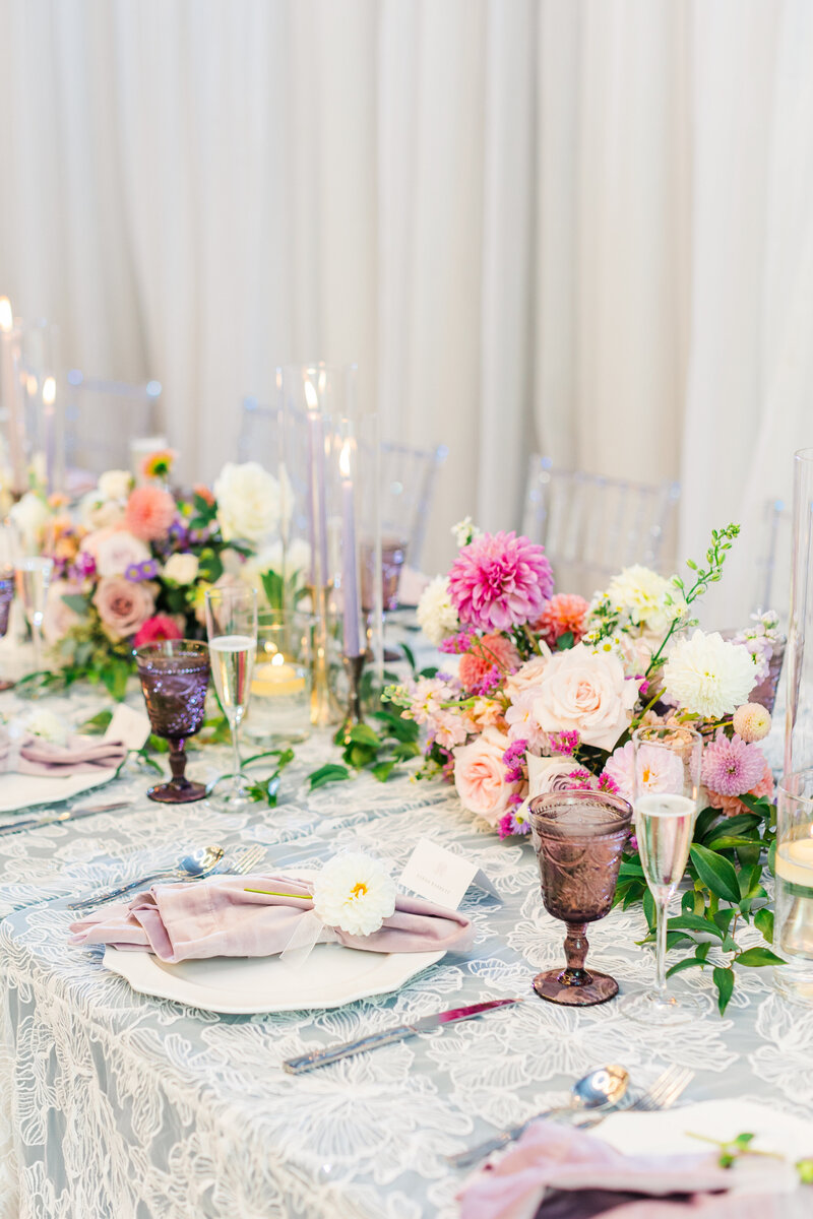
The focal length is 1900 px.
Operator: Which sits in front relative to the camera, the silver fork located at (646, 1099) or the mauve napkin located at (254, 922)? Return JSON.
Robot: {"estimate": "silver fork"}
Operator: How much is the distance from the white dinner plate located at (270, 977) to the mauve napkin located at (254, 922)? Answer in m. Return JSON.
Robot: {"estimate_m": 0.05}
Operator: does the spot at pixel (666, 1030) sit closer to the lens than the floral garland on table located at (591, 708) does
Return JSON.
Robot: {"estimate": true}
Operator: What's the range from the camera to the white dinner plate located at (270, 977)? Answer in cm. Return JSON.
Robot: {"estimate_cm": 146}
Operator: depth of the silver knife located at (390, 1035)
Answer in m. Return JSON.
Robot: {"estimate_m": 1.37}
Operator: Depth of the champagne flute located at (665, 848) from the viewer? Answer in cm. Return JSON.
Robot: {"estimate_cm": 136}
